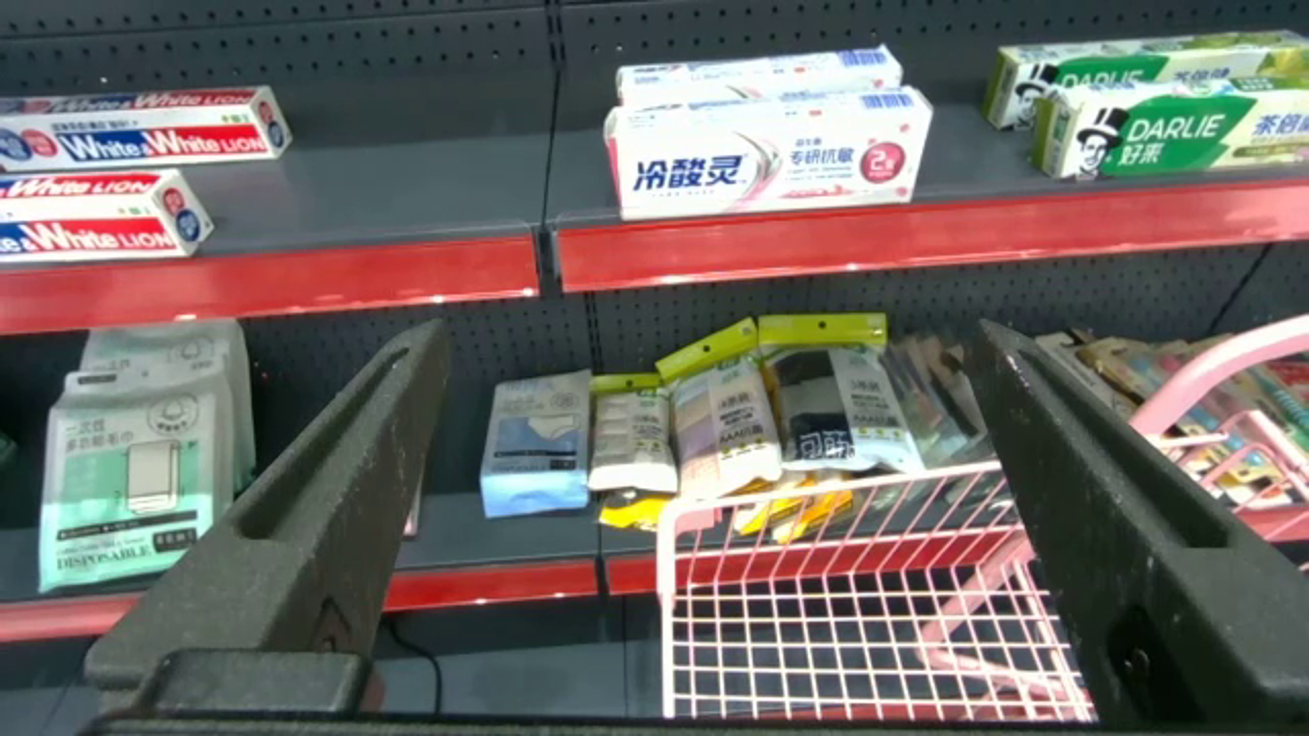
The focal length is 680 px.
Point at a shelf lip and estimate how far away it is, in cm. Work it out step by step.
Position in the image: (1160, 217)
Edge pixels: (931, 204), (935, 265)
Span in the image = √((935 − 931)² + (265 − 204)²) = 61 px
True span ≈ 3.9 cm
Depth = focal length × true span / span in the image = 680 × 3.9 / 61 = 43.5 cm
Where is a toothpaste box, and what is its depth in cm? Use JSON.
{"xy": [201, 125], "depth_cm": 50.1}
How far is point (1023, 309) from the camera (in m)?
0.91
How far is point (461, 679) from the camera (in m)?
1.03
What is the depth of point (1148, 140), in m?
0.44
